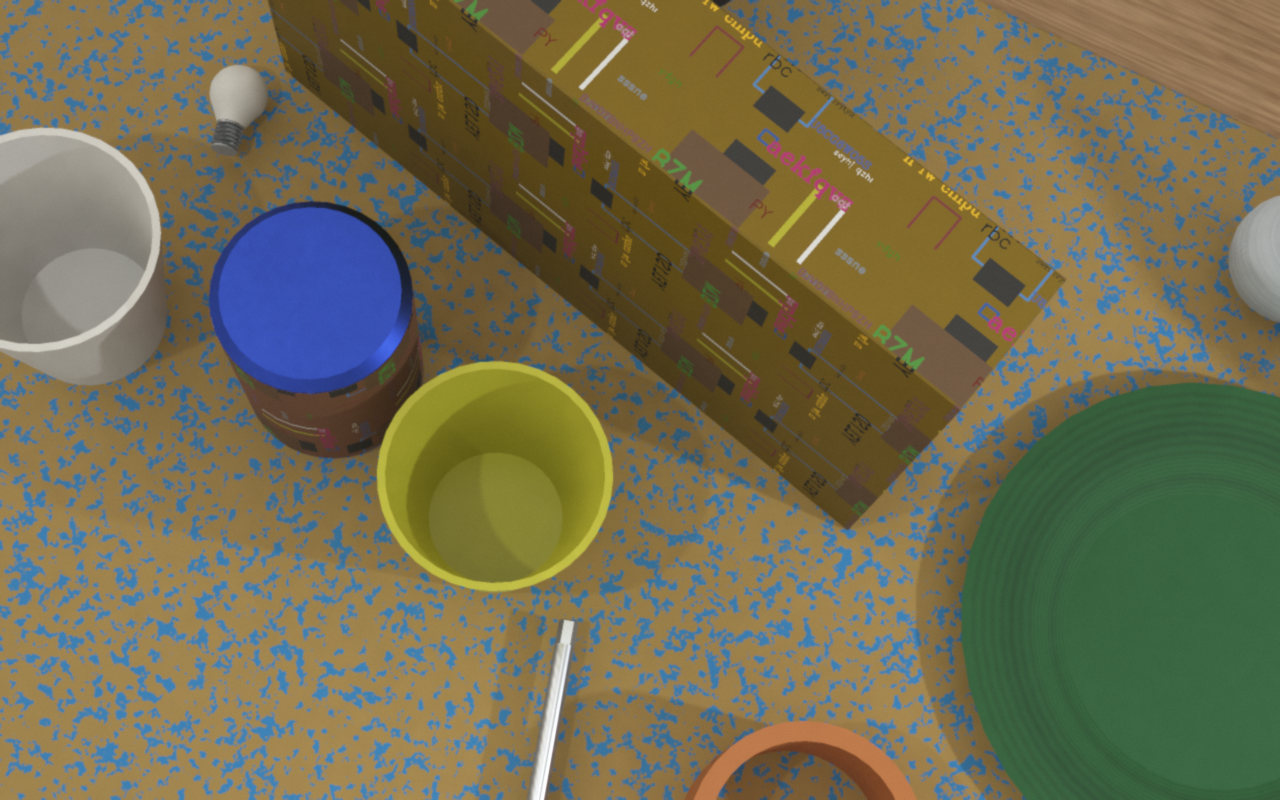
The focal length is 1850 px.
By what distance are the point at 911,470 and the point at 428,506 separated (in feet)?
0.672

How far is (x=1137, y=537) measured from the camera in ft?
2.567

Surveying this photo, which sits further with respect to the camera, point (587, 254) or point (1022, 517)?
point (1022, 517)

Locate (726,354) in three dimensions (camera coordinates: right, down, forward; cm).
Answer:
(3.3, -1.7, 70.4)

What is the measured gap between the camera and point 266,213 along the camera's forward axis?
683 millimetres

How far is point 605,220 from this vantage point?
678 millimetres

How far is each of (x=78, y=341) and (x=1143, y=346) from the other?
0.446 meters

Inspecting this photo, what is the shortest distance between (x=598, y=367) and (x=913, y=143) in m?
0.177

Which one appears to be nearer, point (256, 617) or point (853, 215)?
point (853, 215)

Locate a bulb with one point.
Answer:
(235, 105)

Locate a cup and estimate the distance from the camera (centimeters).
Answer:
(495, 476), 76.9 centimeters

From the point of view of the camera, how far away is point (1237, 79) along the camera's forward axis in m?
1.752

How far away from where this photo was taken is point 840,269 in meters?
0.596

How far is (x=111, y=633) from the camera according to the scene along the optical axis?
74.4cm

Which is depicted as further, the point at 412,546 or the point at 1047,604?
the point at 1047,604

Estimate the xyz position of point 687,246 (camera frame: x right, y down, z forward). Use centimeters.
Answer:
(1.6, -5.3, 64.0)

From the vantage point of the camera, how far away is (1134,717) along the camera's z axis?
762 millimetres

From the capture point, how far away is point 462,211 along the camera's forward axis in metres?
0.796

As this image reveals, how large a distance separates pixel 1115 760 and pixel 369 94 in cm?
40.8
